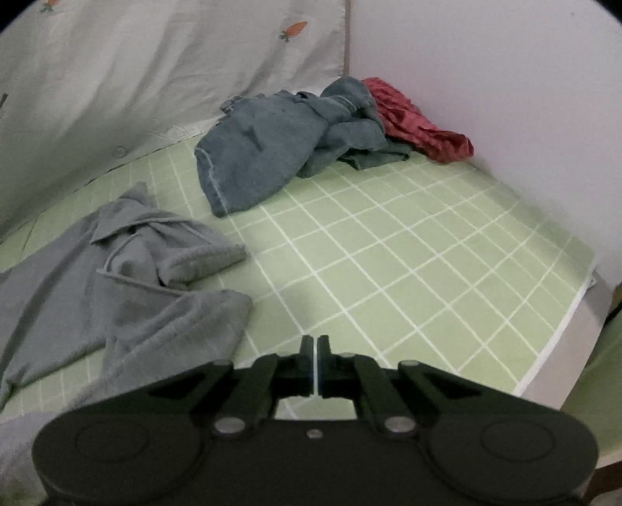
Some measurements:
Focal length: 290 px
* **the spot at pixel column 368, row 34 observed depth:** 42.6 cm
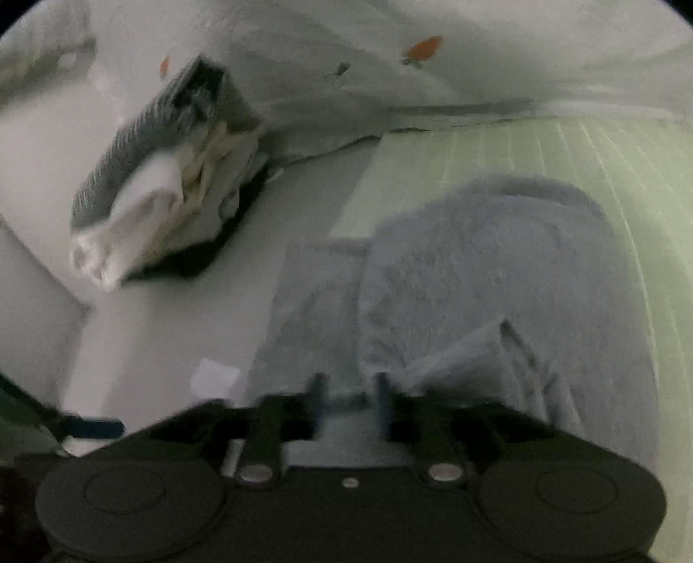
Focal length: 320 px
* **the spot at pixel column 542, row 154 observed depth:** 30.4 cm
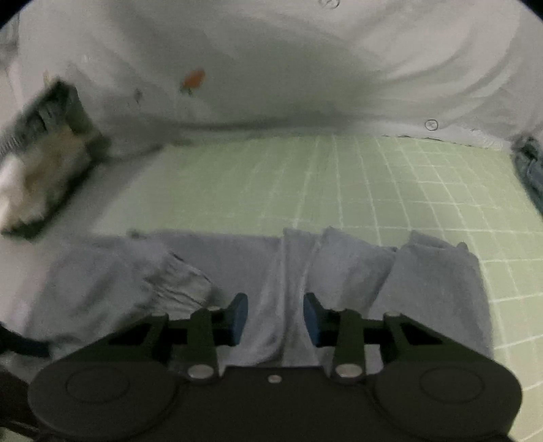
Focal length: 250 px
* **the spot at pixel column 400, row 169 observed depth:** 32.2 cm
